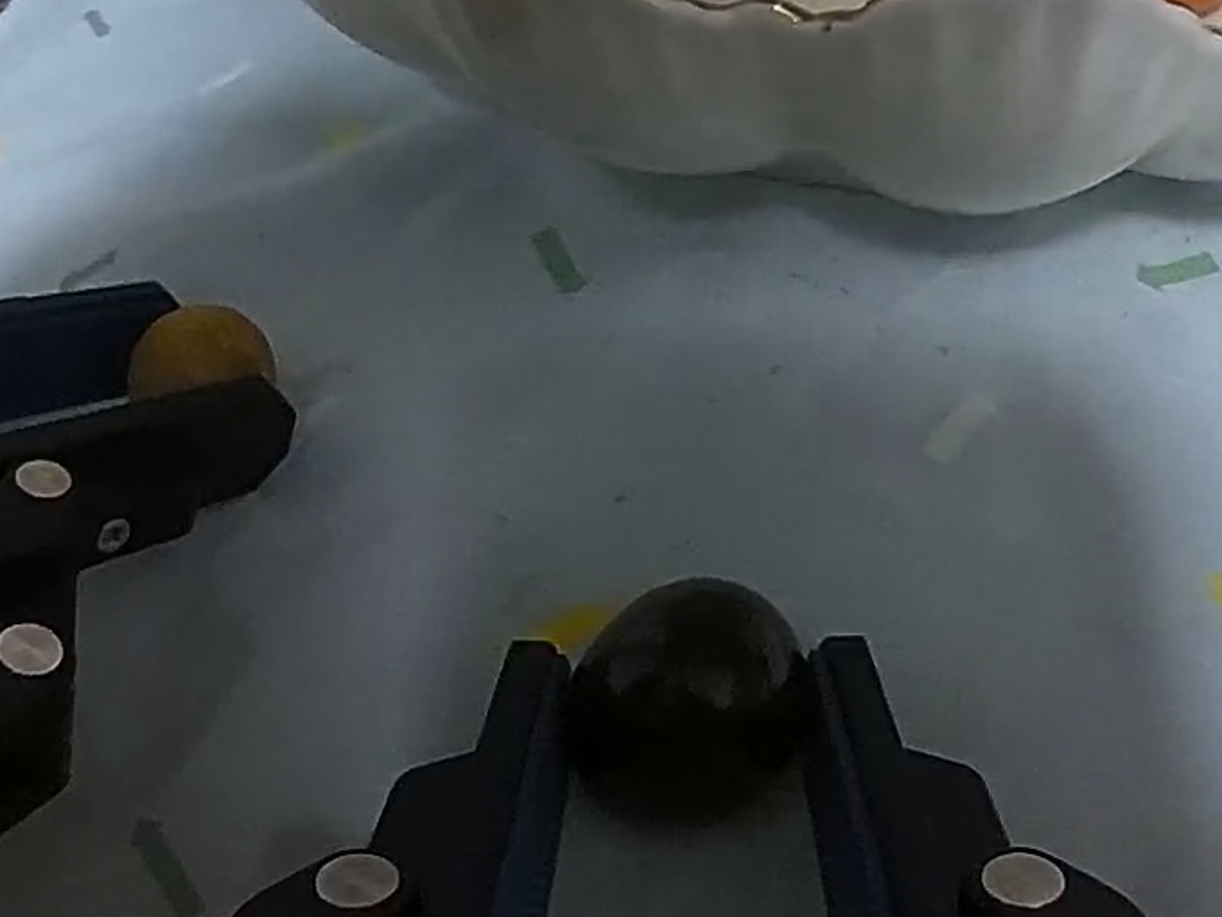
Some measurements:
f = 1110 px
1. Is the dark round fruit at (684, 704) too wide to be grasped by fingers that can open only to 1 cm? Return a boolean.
True
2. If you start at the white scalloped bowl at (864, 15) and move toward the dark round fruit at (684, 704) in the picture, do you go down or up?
Down
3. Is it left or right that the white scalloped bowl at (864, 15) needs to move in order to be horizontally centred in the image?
Left
